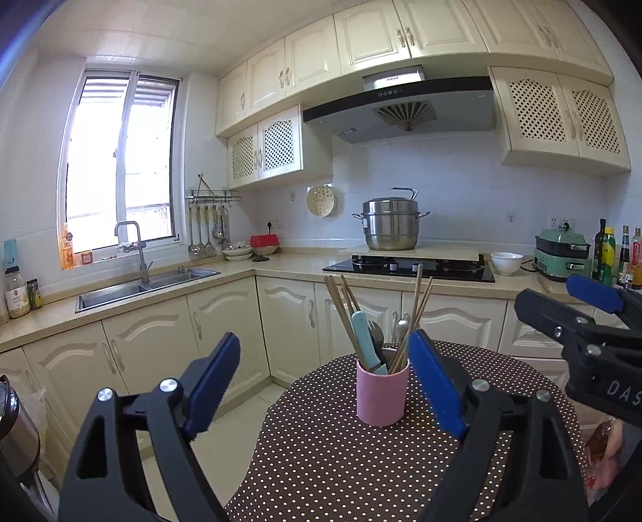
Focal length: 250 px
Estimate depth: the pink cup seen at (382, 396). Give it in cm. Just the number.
32

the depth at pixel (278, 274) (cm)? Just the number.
124

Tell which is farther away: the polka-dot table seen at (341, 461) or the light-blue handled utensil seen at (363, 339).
light-blue handled utensil

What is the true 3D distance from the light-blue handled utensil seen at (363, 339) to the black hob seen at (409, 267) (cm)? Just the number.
74

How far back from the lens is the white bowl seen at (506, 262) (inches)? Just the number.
31

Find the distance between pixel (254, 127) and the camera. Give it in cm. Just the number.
151

